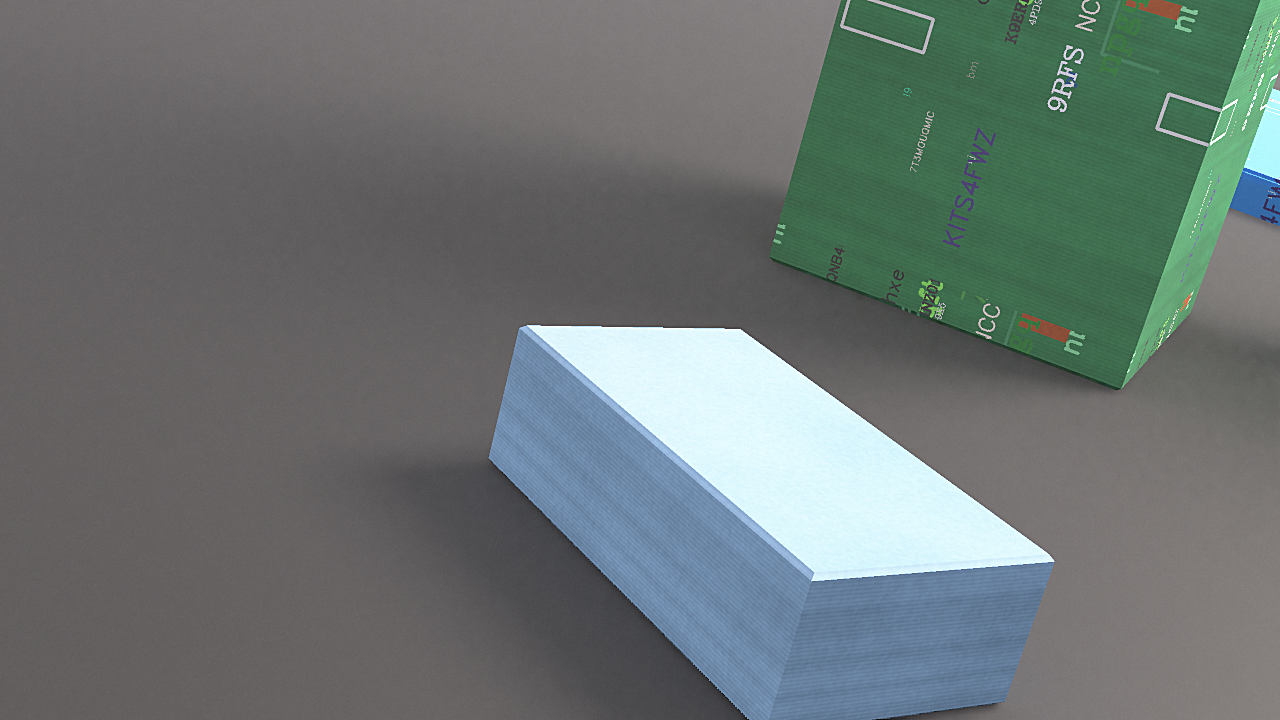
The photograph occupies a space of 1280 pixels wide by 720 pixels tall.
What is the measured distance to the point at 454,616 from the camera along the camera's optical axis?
19.7cm

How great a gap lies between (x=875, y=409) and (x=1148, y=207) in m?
0.066

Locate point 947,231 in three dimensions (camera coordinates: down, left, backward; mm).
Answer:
(-23, -54, -332)

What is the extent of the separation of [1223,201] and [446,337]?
0.169 meters

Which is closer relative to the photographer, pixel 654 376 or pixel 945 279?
pixel 654 376

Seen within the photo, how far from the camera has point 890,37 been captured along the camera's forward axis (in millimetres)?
328

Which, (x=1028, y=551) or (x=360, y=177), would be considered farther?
(x=360, y=177)

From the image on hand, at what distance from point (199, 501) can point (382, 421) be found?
0.036 meters

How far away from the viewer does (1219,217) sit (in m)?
0.367

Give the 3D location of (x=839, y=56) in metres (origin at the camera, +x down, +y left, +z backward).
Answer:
(-0.054, -0.035, -0.333)

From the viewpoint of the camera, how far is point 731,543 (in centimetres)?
19.4

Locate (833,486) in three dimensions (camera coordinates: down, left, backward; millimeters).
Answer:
(14, -21, -205)

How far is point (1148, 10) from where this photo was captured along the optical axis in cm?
30.9

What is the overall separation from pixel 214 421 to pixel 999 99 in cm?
15.6

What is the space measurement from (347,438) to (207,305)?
4.1 cm

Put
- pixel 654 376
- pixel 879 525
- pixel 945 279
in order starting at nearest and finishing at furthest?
pixel 879 525 < pixel 654 376 < pixel 945 279

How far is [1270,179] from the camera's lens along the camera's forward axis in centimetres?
49.2

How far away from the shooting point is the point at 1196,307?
0.392 metres

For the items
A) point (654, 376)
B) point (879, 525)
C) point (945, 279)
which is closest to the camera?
point (879, 525)

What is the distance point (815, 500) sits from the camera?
200 millimetres

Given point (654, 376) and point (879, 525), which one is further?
point (654, 376)

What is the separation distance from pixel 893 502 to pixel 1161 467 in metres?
0.104

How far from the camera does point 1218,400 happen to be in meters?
0.335
